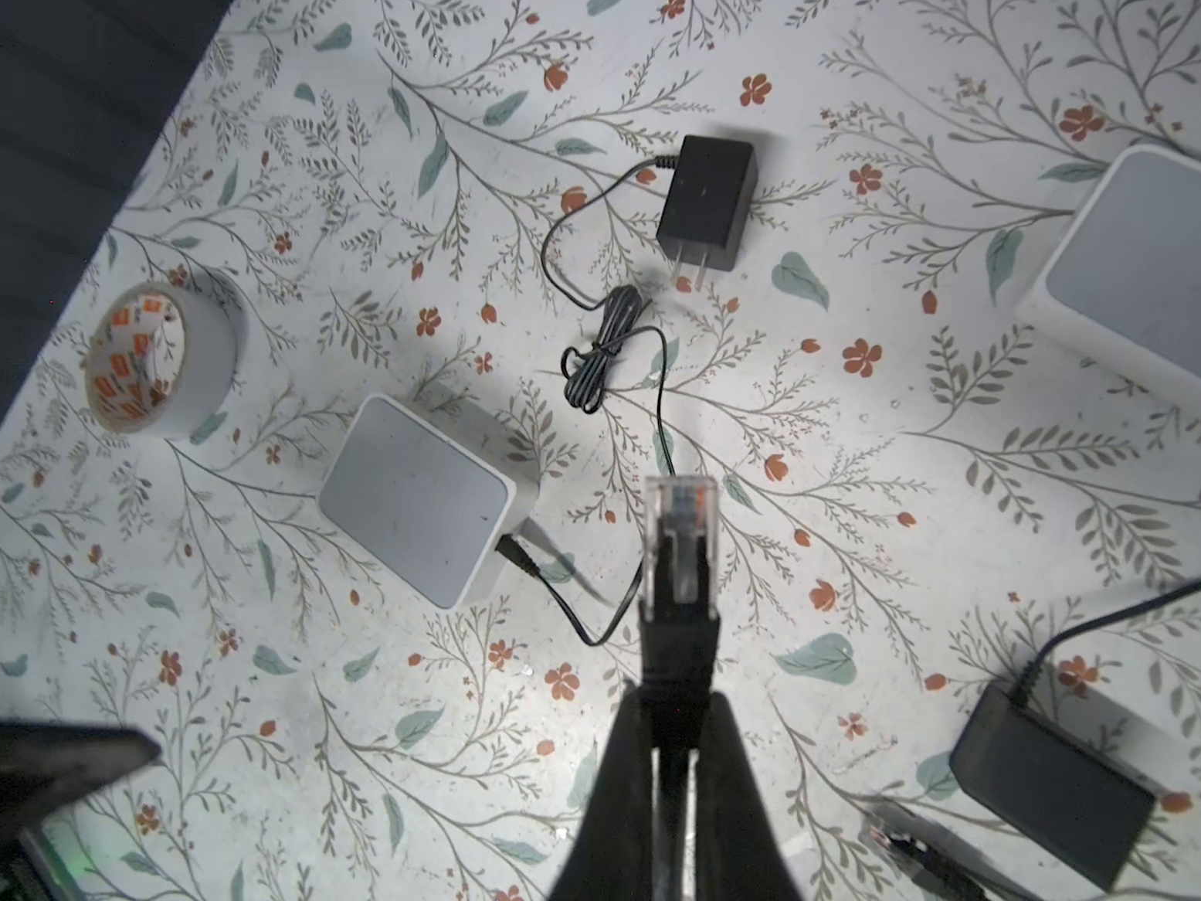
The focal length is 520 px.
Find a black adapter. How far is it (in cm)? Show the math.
Pixel: (712, 188)
Edge pixels: (669, 191), (747, 212)
Apparent span = sqrt((747 - 669)**2 + (212 - 191)**2) = 81 px
Real span ~ 3.7 cm
Depth = focal length * real span / apparent span = 520 * 3.7 / 81 = 23.8 cm
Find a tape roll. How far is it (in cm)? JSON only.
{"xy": [161, 358], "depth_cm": 34.7}
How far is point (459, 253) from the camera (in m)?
0.300
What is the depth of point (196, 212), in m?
0.359
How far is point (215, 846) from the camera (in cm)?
28.7
